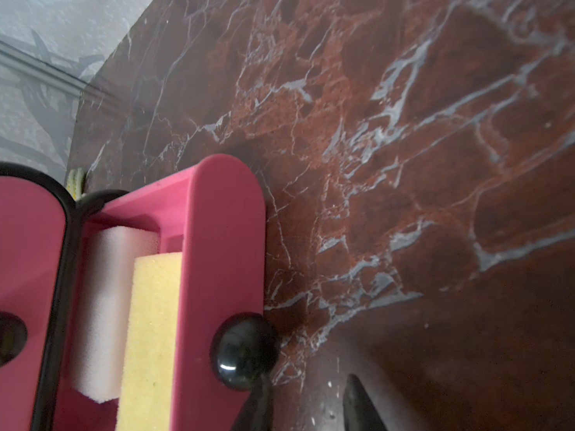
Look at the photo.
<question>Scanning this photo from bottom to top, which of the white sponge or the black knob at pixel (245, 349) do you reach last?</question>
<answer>the white sponge</answer>
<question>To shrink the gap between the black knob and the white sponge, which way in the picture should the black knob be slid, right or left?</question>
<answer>left</answer>
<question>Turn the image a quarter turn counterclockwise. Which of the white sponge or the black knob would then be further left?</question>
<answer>the white sponge</answer>
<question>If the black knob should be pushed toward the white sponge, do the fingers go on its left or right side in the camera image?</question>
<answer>right</answer>
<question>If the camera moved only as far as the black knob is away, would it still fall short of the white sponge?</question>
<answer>yes</answer>
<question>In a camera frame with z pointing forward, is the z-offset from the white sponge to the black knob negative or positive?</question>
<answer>negative</answer>
